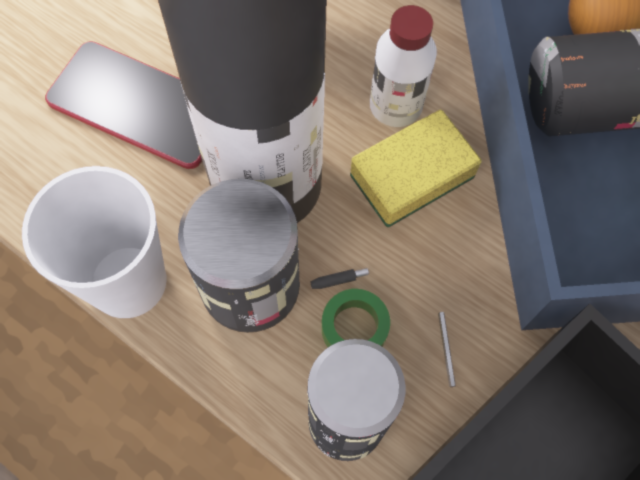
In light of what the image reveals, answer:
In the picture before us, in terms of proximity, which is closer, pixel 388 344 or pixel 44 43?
pixel 388 344

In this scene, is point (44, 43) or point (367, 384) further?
point (44, 43)

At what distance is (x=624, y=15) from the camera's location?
592mm

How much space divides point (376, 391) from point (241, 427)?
0.158 meters

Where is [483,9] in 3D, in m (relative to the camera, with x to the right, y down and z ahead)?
(0.129, -0.182, 0.596)

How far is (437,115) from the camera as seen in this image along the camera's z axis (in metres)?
0.589

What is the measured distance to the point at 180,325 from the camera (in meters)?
0.554

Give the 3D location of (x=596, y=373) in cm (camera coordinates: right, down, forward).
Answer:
(19.3, 9.3, 52.7)

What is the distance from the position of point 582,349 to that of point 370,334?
0.148 metres

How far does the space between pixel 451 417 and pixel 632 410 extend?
0.407 feet

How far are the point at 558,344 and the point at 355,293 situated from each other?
145mm

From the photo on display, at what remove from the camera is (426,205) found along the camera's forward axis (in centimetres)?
59.0

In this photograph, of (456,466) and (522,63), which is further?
(522,63)

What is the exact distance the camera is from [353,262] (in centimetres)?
57.4

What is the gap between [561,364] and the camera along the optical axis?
54.3 centimetres

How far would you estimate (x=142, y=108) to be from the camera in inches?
24.15

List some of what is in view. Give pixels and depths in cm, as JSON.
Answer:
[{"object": "cup", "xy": [98, 240], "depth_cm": 54.9}, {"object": "can", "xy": [353, 398], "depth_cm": 40.2}]

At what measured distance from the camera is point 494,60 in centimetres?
57.5
